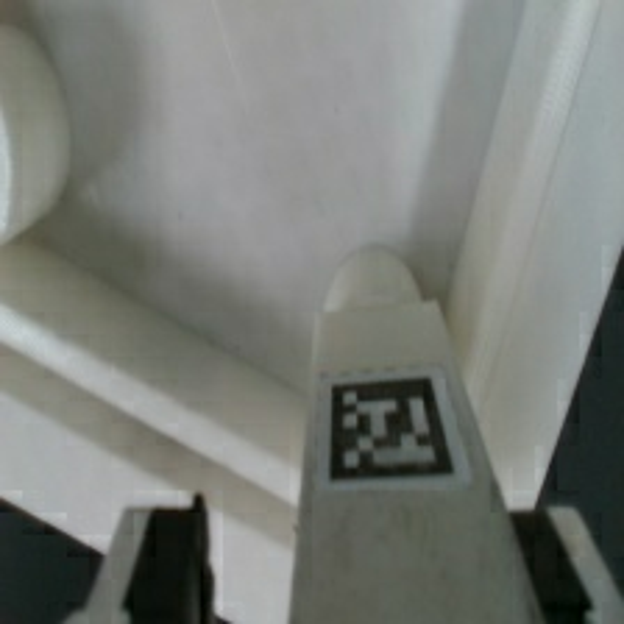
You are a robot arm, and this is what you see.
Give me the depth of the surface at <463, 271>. 12.5 centimetres
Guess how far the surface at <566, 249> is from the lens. 10.5 centimetres
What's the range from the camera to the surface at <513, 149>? 10.7 centimetres
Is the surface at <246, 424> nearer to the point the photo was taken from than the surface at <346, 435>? nope
